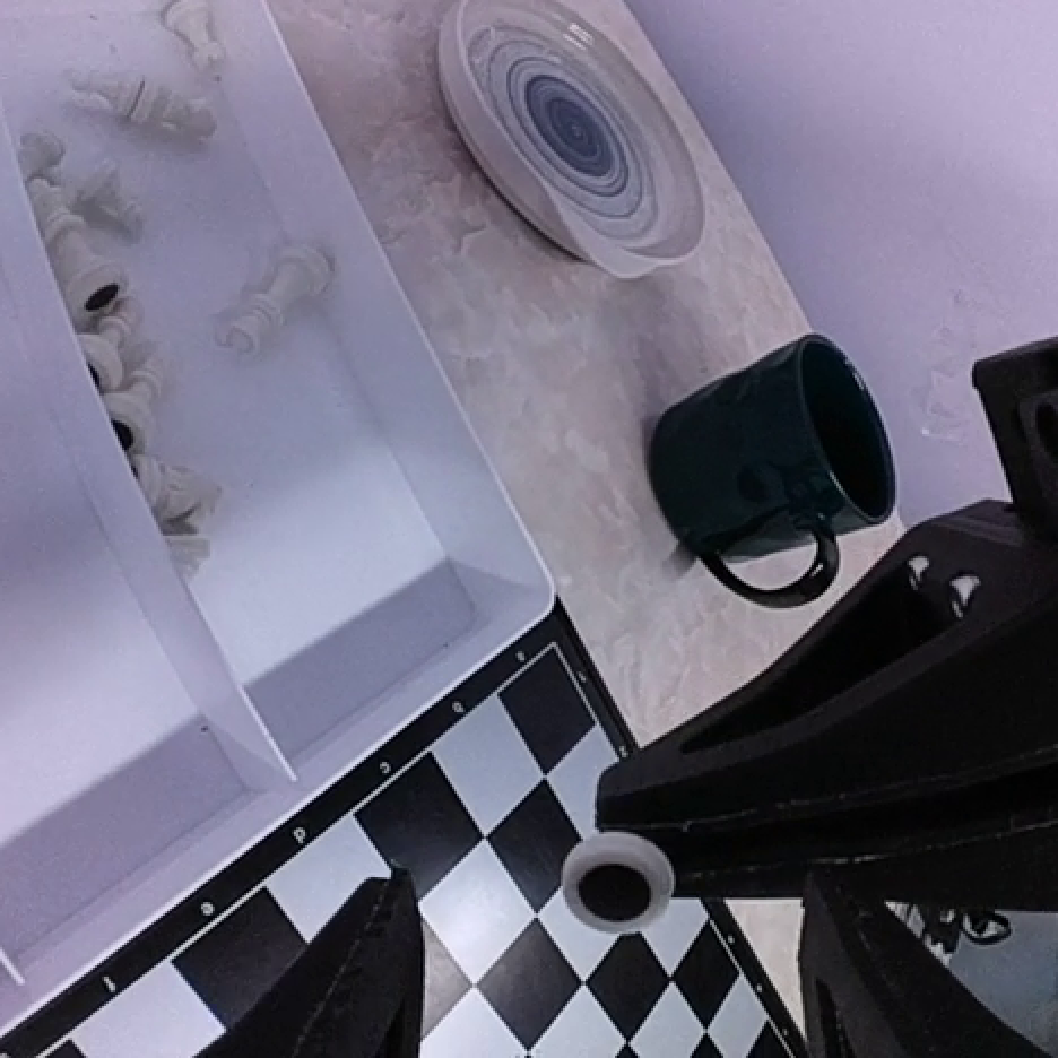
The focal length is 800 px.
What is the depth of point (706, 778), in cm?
10.4
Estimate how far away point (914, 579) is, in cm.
12.5
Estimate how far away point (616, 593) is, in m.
0.322
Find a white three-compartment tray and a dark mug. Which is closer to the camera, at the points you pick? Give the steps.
White three-compartment tray: pixel (96, 724), depth ≈ 16.3 cm
Dark mug: pixel (769, 460), depth ≈ 32.1 cm
Comparison: 16.3 < 32.1
Closer: white three-compartment tray
